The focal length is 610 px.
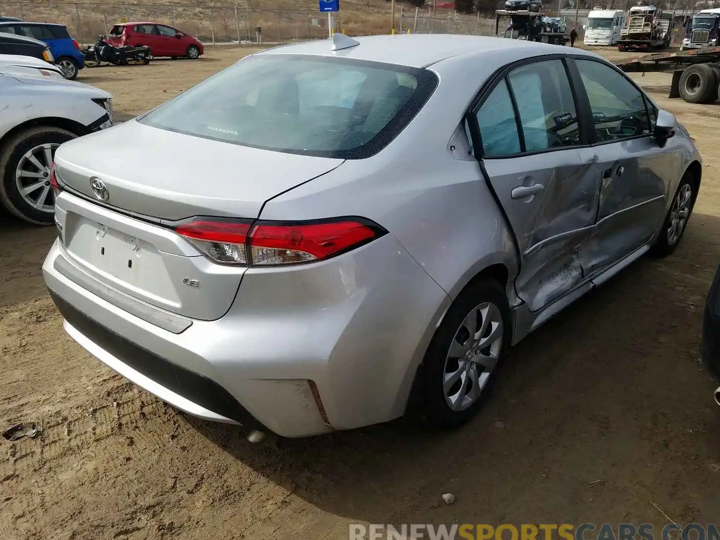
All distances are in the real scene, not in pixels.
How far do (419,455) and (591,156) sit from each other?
6.20ft

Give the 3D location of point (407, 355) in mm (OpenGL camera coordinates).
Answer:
(179, -324, -2279)

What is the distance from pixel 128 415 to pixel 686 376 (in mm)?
2957

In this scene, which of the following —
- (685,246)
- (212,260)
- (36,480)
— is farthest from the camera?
(685,246)

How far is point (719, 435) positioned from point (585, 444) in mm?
674

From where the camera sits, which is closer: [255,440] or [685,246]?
[255,440]

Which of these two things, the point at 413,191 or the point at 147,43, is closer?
the point at 413,191

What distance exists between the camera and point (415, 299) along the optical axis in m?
2.24

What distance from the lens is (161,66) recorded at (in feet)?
79.4

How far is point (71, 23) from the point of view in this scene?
3788 cm

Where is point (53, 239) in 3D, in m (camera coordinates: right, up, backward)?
(-2.53, 0.25, -5.01)

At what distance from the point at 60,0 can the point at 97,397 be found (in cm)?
5406

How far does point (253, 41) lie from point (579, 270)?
41981 millimetres

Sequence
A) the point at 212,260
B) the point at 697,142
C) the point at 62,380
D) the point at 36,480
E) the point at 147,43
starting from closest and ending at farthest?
the point at 212,260 < the point at 36,480 < the point at 62,380 < the point at 697,142 < the point at 147,43

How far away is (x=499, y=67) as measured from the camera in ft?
9.53

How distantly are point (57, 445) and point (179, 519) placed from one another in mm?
772

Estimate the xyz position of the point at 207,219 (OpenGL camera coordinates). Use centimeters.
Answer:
(-50, 17, -199)

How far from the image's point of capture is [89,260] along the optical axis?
2.47m

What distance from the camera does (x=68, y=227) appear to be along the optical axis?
259cm

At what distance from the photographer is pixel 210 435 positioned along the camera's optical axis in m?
2.80

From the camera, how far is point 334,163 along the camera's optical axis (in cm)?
222

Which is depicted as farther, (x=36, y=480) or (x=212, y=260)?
(x=36, y=480)

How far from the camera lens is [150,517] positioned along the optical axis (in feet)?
7.68
